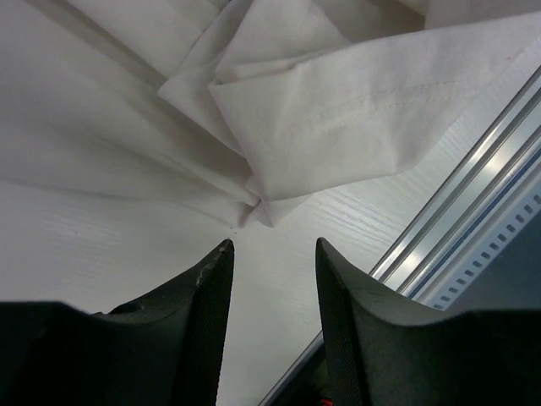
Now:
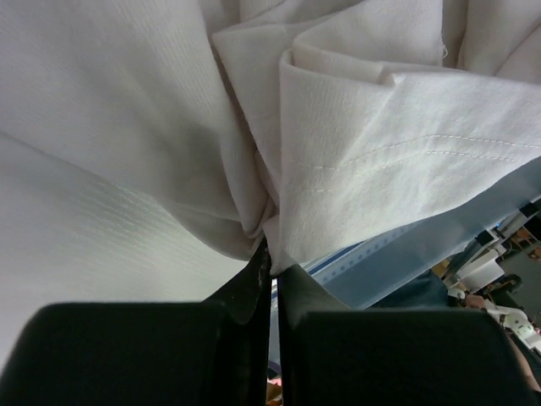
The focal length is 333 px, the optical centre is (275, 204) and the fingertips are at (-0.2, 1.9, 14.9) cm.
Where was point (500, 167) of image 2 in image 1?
[456, 104]
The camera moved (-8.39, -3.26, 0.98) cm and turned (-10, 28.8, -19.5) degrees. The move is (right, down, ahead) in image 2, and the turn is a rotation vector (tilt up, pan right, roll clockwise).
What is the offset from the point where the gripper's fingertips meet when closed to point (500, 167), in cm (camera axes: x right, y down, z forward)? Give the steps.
Same point in image 1: (456, 104)
Lens distortion: small
With the camera's turn undone = (456, 104) rotated by (10, -28.8, 19.5) degrees = (309, 91)
Parallax in x = 309 - 500 = -191 px
Pixels from centre = 309 - 275 = 34 px
Depth = (focal length × move right - pixels from centre × move ahead) / parallax = (333 × (-8.39) - 34 × 0.98) / (-191) = (-2793.87 - 33.32) / (-191) = -2827.19 / (-191) = 14.8 cm
Right of the camera = (x - centre x) × depth / focal length = (500 - 275) × 14.8 / 333 = 10.0 cm
Down from the camera = (y - centre y) × depth / focal length = (167 - 204) × 14.8 / 333 = -1.6 cm
Offset = (right, down, depth) - fingertips = (10.0, -1.6, 14.8) - (-0.2, 1.9, 14.9) = (10.2, -3.5, -0.1) cm
Between the fingers? no
